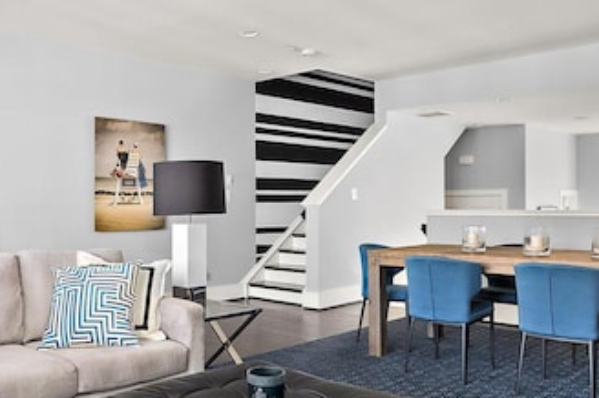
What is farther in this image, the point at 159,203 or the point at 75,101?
the point at 75,101

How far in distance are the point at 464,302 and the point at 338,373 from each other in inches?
36.5

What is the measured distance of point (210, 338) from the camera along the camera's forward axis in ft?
17.1

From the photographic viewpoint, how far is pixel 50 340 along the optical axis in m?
2.84

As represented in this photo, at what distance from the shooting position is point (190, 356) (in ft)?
10.2

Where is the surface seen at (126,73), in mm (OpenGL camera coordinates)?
(-1656, 1188, -6098)

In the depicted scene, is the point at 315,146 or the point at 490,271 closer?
the point at 490,271

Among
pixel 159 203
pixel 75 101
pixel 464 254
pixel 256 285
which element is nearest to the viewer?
pixel 159 203

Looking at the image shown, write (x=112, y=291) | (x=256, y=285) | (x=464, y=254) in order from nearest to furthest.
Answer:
(x=112, y=291)
(x=464, y=254)
(x=256, y=285)

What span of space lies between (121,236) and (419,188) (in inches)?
163

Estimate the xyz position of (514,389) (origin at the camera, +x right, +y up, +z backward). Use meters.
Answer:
(1.25, -1.13, -3.88)

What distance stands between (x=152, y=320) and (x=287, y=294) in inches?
166

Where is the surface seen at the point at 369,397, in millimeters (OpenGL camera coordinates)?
(224, -644, -2073)

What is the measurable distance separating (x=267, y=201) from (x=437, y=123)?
243cm

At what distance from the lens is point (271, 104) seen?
7.91 meters

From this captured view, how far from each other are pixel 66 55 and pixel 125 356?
3636 millimetres

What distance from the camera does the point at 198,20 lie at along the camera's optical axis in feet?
16.6

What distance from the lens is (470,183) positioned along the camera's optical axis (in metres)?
10.1

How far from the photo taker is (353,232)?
7.49 m

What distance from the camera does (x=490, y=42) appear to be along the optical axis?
6.11 metres

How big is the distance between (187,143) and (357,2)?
8.48ft

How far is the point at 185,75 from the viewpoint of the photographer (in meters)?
6.71

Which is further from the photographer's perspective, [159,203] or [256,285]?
[256,285]
